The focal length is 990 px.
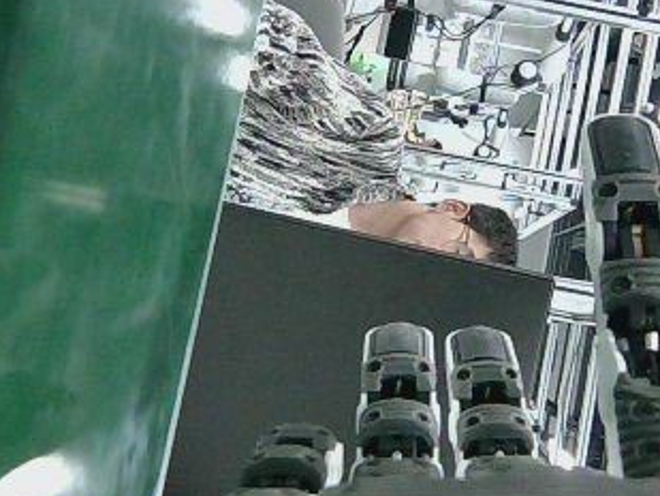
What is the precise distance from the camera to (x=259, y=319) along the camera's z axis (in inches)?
22.20

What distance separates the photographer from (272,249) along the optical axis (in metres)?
0.553

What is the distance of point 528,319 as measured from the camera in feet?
1.742

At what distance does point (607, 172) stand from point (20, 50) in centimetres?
14.2

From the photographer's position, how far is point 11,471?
157mm

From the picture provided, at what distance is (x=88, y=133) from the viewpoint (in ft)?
0.533

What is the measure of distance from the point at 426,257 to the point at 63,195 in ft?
1.278

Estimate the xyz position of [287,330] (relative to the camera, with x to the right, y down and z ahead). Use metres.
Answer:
(-0.023, 0.046, 0.561)

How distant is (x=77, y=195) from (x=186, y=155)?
0.060 m

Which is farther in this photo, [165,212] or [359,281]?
[359,281]

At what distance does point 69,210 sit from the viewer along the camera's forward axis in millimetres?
161

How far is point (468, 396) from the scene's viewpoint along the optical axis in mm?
273

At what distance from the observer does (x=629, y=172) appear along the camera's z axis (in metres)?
0.227

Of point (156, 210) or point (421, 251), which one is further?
point (421, 251)

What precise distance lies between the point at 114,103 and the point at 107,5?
1.8 centimetres

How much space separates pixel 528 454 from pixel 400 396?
0.120 feet

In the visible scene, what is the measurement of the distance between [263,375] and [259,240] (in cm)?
7.8

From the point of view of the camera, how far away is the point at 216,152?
24.5 cm

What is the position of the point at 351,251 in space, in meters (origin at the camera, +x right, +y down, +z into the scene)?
(0.012, 0.002, 0.544)

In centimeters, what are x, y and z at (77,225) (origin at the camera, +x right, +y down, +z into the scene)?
(-4.0, -0.4, 16.5)

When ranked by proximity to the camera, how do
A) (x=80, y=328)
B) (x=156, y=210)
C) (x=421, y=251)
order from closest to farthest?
(x=80, y=328) → (x=156, y=210) → (x=421, y=251)

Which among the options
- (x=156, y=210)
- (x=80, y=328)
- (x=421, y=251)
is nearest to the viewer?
(x=80, y=328)
